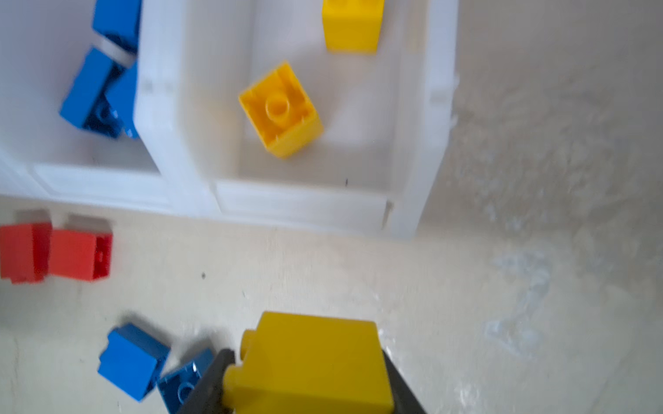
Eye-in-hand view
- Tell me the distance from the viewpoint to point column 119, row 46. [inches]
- Its depth is about 7.4 in.
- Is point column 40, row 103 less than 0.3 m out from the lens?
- Yes.
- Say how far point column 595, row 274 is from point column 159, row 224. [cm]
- About 27.5 cm, straight-line.
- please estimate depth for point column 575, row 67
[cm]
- Estimated at 18.3 cm.
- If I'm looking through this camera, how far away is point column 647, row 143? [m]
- Maybe 0.181 m.
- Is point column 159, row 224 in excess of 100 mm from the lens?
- Yes.
